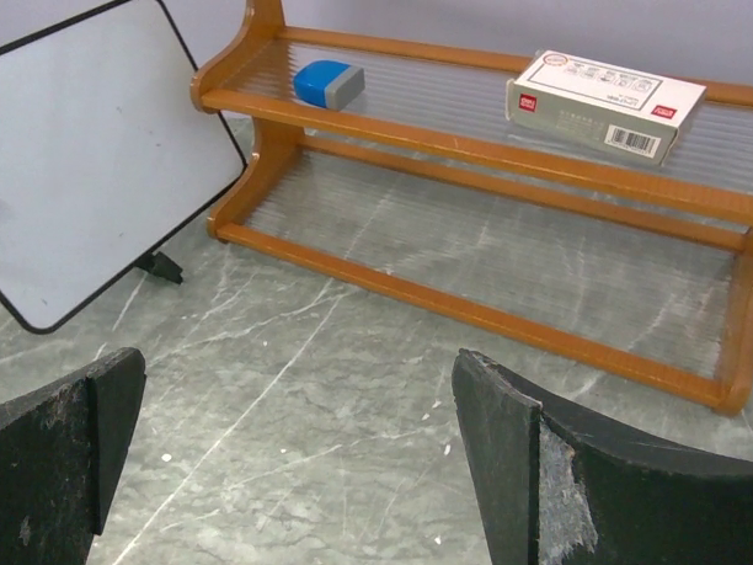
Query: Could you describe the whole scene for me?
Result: A wooden rack with clear, ridged shelves stands on a grey marble-patterned surface, holding a printed box and a small blue and grey object on its upper shelf. To the left, a white board with a black edge is propped up at an angle. Two dark gripper fingers reach in from the bottom of the view, with nothing between them.
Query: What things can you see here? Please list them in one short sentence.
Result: I can see a wooden rack with clear ridged shelves, a box with a barcode, a blue and grey object, a white board with a black edge, and two dark gripper fingers.
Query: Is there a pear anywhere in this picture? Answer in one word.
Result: No
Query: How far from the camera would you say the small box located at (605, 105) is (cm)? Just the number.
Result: 35.3
